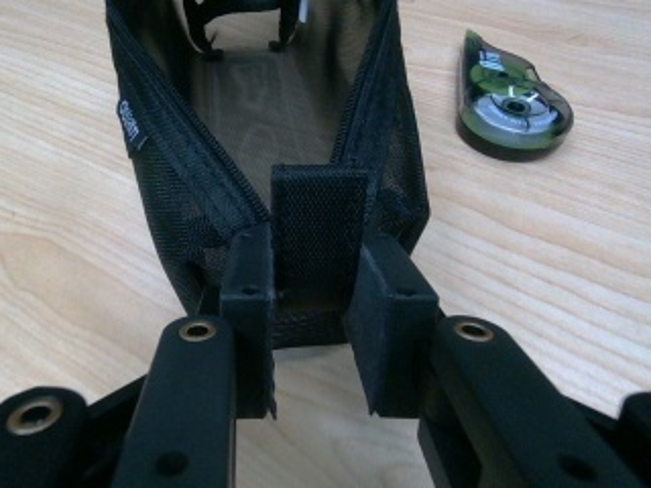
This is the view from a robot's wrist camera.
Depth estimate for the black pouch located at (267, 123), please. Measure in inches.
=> 8.8 in
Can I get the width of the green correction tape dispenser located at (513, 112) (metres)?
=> 0.055 m
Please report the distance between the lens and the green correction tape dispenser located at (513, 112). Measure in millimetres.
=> 204 mm
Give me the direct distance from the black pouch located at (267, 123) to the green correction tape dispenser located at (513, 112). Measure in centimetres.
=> 11.6 cm
